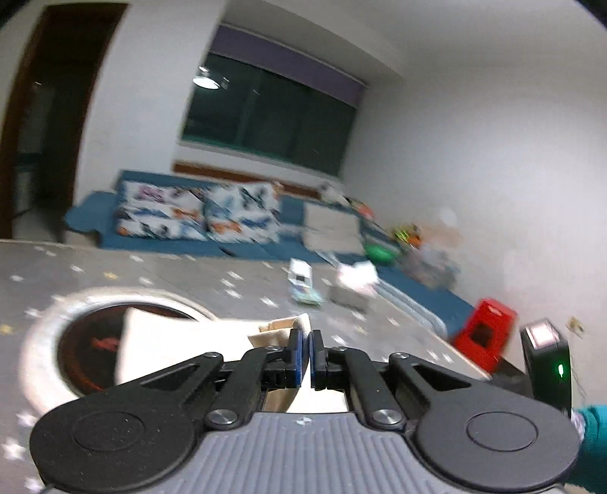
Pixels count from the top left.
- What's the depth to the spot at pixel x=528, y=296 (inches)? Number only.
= 61.8
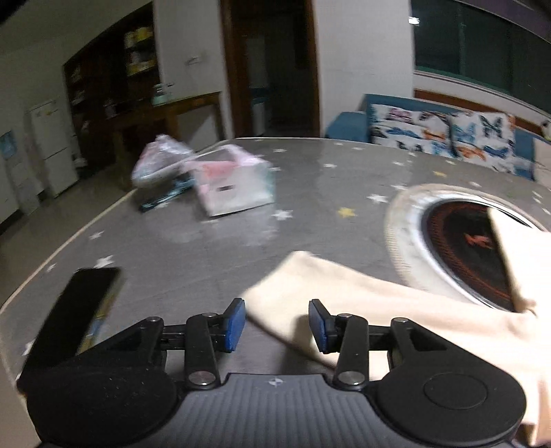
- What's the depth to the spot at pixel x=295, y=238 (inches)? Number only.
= 10.3
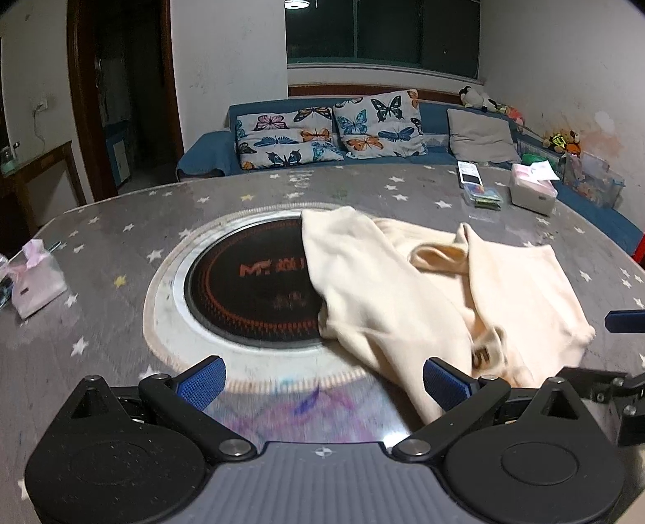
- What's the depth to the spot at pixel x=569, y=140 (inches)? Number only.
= 64.6
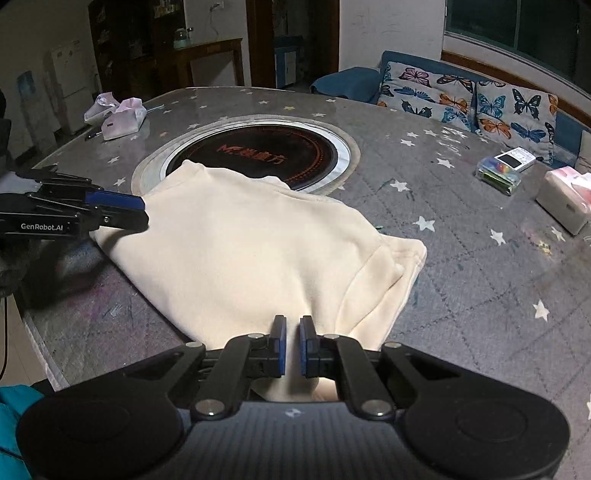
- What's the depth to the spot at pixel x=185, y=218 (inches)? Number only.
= 9.0
